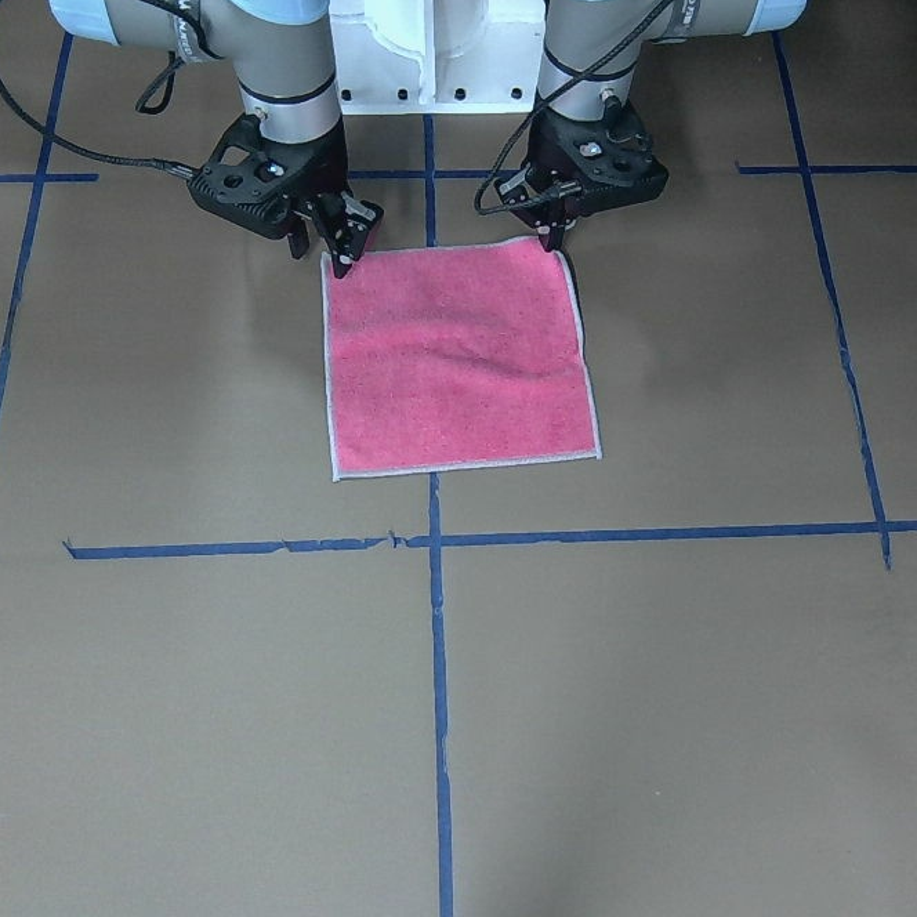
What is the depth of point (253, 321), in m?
0.917
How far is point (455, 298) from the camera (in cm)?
92.6
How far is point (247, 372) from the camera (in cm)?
89.3
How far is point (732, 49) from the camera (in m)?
1.085
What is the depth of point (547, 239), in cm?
91.6
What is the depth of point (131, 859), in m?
0.724
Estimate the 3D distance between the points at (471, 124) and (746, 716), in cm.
65.2
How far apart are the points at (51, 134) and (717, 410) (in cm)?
73.4
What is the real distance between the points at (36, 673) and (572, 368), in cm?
53.0
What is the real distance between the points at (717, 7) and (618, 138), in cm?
12.1
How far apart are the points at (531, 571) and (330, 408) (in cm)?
23.8
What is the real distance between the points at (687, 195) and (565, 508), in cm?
37.8
